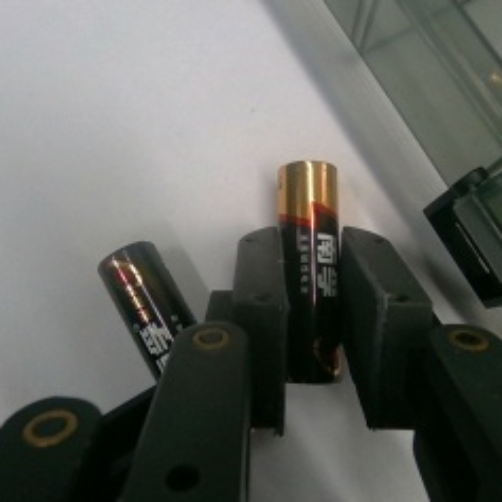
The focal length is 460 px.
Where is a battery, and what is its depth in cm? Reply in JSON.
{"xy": [132, 272], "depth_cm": 10.0}
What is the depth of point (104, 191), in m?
0.12
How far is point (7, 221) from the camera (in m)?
0.12
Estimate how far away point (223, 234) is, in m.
0.12
